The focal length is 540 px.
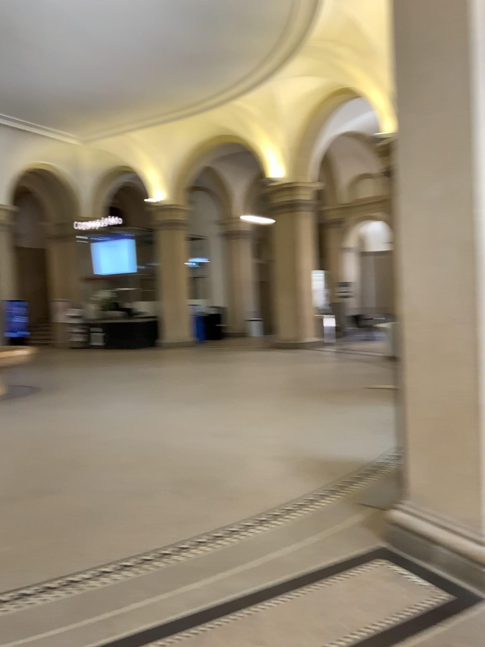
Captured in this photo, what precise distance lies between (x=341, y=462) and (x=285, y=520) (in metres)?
1.29

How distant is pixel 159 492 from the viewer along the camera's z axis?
14.0ft

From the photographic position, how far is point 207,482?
4438 millimetres

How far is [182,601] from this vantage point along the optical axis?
2.72m

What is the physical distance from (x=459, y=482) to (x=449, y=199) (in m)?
1.48

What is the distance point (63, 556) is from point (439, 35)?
362 centimetres

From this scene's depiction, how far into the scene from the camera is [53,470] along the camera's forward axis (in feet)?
16.1

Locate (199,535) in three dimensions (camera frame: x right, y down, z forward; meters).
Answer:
(-0.28, 1.37, 3.46)

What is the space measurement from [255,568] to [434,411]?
1322 mm

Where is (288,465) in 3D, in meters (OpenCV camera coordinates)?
(0.39, 1.27, 4.77)

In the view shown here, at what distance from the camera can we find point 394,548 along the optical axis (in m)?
3.15

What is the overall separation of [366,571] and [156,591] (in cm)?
113

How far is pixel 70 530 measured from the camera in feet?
11.9

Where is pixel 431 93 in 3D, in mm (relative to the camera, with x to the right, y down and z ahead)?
(999, -1208, 2859)

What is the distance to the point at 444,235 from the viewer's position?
285 centimetres

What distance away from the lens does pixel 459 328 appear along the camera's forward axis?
2797 mm

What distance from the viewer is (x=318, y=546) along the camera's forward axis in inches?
127
